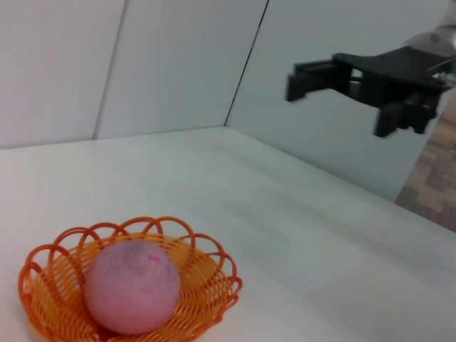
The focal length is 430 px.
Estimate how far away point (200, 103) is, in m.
0.79
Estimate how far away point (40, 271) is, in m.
0.30
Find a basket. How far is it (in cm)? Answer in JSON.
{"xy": [51, 295], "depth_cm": 29.2}
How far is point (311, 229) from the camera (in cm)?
56.0
